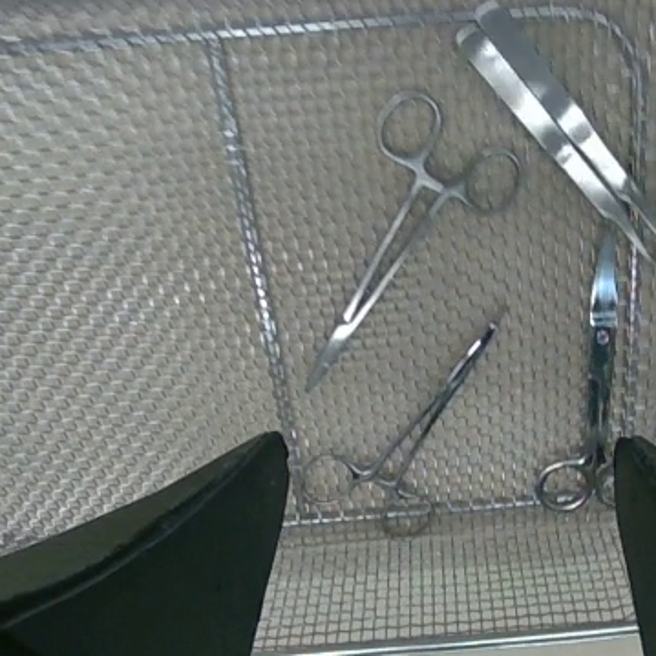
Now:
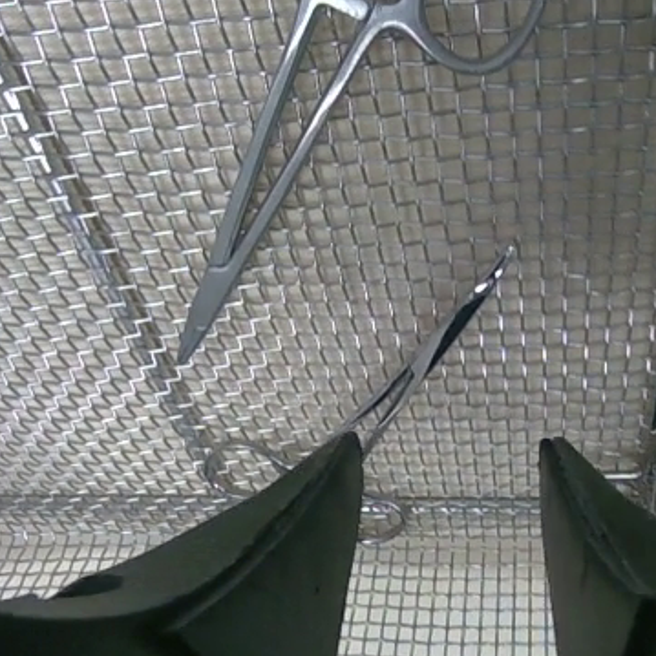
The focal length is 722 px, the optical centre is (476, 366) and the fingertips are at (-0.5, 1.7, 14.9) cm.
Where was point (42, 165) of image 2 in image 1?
[252, 272]
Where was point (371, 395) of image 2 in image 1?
[419, 413]
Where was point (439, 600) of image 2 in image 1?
[460, 589]
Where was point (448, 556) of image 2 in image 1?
[465, 551]
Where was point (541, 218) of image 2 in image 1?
[519, 290]
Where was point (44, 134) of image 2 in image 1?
[259, 255]
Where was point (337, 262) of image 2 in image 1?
[409, 321]
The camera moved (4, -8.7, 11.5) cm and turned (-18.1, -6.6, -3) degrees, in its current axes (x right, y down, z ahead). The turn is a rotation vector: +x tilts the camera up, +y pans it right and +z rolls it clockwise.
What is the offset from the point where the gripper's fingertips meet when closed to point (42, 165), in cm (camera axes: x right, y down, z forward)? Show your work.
Same point in image 1: (252, 272)
Lens distortion: small
With the camera's turn undone = (252, 272) rotated by (18.1, 6.6, 3) degrees = (335, 17)
Parallax in x = 335 - 42 = 293 px
Pixels from centre = 335 - 476 = -141 px
Depth = (focal length * move right - pixels from centre * move ahead) / parallax = (722 * 4 - (-141) * 11.5) / 293 = (2888 - (-1621.5)) / 293 = 4509.5 / 293 = 15.4 cm
Right of the camera: about -9.4 cm
Down from the camera: about -4.4 cm
Offset = (right, down, depth) - fingertips = (-9.4, -4.4, 15.4) - (-0.5, 1.7, 14.9) = (-8.9, -6.1, 0.5) cm
Between the fingers? no
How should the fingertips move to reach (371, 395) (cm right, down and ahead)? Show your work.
Same point in image 1: (419, 413)
Lens distortion: small
With the camera's turn undone = (419, 413) rotated by (18.1, 6.6, 3) degrees = (506, 180)
Parallax in y = 180 - 395 = -215 px
Pixels from centre = 180 - 366 = -186 px
Depth = (focal length * move down - pixels from centre * move ahead) / parallax = (722 * (-8.7) - (-186) * 11.5) / (-215) = (-6281.4 - (-2139)) / (-215) = -4142.4 / (-215) = 19.3 cm
Right of the camera = (x - centre x) * depth / focal length = (371 - 476) * 19.3 / 722 = -2.8 cm
Down from the camera = (y - centre y) * depth / focal length = (395 - 366) * 19.3 / 722 = 0.8 cm
Offset = (right, down, depth) - fingertips = (-2.8, 0.8, 19.3) - (-0.5, 1.7, 14.9) = (-2.3, -0.9, 4.4) cm
Between the fingers? no
